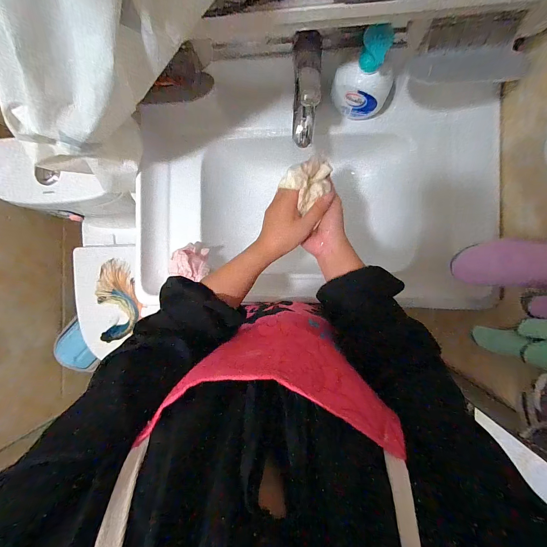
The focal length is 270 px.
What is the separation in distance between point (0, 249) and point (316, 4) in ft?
3.924

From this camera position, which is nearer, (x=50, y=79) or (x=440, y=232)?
(x=50, y=79)

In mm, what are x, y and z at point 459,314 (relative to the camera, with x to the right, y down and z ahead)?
(309, 67, 448)

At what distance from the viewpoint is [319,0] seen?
29.8cm

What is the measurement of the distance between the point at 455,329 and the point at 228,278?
1.269 feet

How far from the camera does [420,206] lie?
21.88 inches

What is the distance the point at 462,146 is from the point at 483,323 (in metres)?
0.340

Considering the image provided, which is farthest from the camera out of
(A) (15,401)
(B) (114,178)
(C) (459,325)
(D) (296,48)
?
(A) (15,401)

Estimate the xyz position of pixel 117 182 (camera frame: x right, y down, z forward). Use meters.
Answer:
(-0.317, -0.185, 0.548)

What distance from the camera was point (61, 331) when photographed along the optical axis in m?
1.177

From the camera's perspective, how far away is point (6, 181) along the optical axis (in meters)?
0.686

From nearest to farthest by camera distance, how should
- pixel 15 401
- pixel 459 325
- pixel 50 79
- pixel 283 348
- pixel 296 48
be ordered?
pixel 283 348 < pixel 50 79 < pixel 296 48 < pixel 459 325 < pixel 15 401

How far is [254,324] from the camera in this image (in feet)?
1.261

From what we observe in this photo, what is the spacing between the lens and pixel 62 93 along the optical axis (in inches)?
12.40

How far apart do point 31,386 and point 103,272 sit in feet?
1.979

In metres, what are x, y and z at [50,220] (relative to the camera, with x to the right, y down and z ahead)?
(-0.929, -0.222, 1.118)

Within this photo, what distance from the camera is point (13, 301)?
98.1cm

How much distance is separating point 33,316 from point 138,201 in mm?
898

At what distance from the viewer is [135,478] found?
0.175m

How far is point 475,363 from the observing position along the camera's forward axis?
41.2 cm

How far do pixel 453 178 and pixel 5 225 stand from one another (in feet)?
4.479

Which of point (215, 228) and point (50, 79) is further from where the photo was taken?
point (215, 228)

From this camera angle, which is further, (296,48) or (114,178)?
(114,178)
